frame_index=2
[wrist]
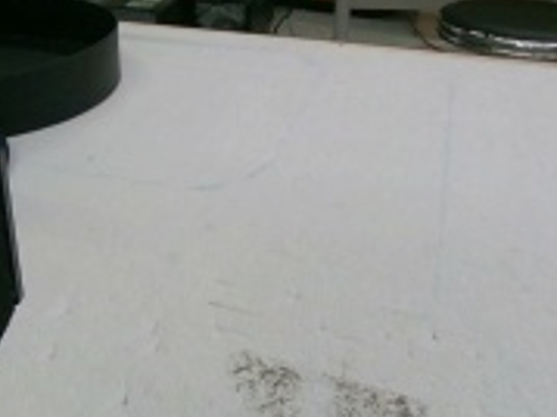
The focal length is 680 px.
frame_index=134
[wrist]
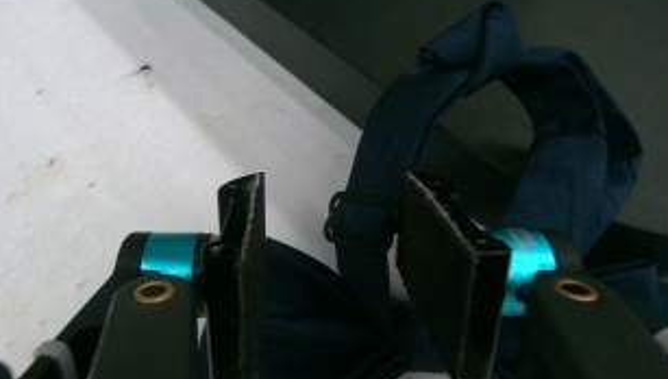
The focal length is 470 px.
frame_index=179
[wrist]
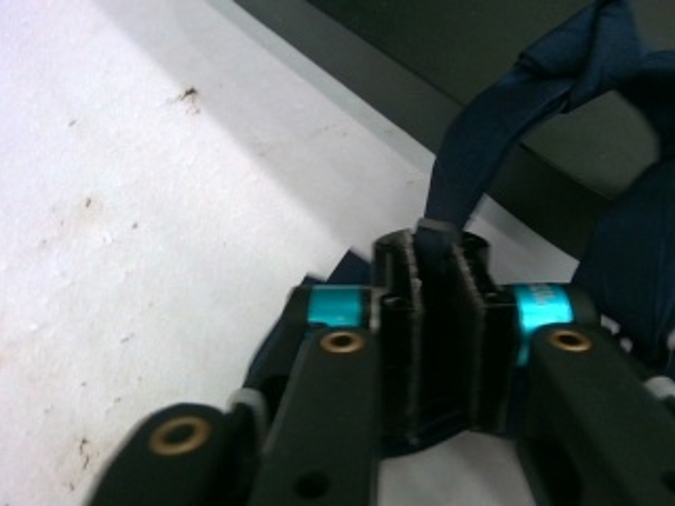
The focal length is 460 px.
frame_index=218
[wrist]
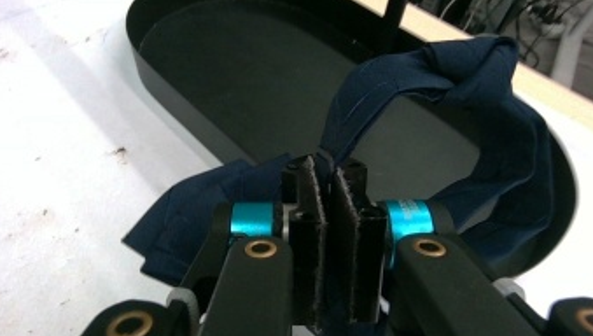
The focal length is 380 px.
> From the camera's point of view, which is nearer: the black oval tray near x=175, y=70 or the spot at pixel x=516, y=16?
The black oval tray near x=175, y=70
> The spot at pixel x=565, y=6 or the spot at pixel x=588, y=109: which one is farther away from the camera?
The spot at pixel x=565, y=6
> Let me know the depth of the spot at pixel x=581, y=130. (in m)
0.273 meters
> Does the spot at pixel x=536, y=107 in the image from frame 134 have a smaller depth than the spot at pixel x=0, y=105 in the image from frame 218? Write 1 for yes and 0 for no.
1
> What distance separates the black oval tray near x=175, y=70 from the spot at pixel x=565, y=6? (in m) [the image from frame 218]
1.949 meters
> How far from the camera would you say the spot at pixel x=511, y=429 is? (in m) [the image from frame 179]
0.075 meters
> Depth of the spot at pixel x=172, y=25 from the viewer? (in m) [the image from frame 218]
0.290 meters
